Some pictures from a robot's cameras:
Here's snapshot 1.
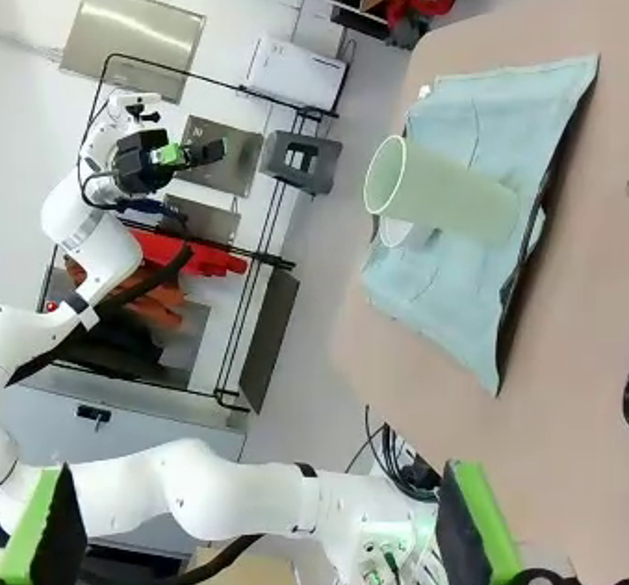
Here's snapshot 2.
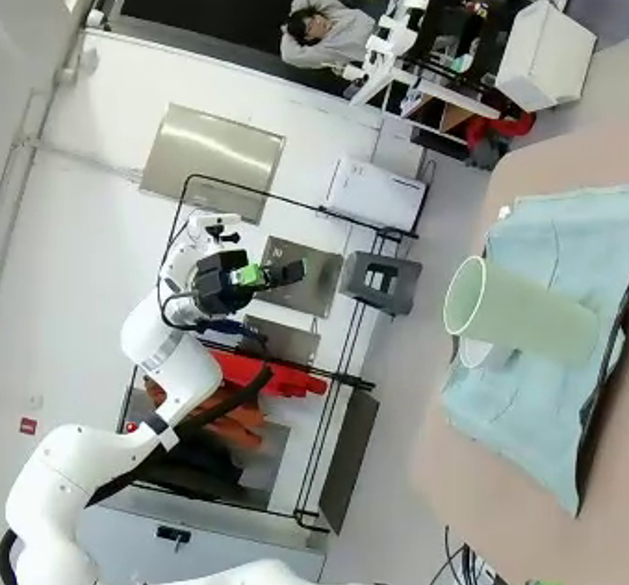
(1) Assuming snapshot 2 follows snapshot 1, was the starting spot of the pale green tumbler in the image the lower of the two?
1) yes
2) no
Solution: 2
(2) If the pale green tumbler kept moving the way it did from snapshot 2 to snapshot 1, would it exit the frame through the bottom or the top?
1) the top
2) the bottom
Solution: 1
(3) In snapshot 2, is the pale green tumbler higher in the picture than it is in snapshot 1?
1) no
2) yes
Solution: 1
